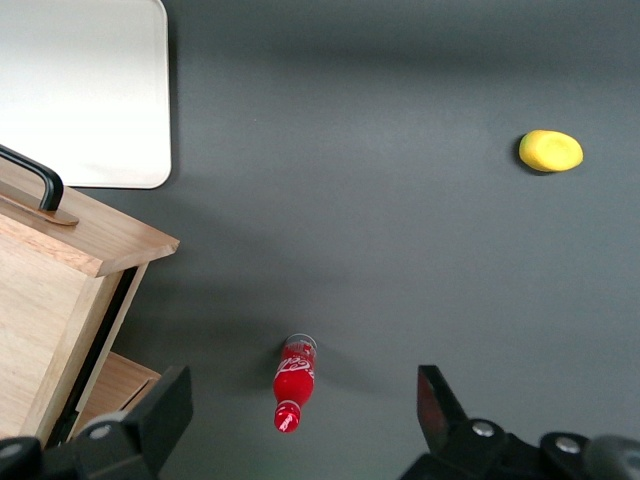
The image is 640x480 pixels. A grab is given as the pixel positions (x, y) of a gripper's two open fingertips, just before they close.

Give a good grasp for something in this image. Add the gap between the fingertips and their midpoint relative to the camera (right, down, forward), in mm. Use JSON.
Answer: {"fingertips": [[534, 177], [556, 129]], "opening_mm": 72, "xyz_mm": [315, -124, 547]}

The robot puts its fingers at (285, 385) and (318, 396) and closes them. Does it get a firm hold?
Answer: No

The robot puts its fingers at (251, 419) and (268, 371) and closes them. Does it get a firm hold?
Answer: No

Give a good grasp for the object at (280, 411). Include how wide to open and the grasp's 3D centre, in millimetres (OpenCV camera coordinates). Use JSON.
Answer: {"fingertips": [[276, 391], [304, 423]], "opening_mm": 53, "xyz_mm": [-40, 195, 447]}

